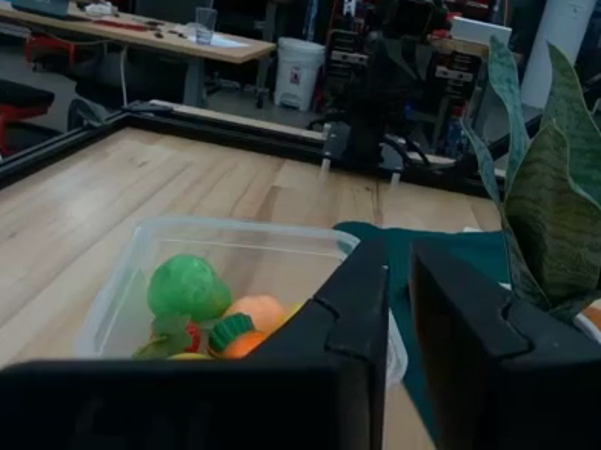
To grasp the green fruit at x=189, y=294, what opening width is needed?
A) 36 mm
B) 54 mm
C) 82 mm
B
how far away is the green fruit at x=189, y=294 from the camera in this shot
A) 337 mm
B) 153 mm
A
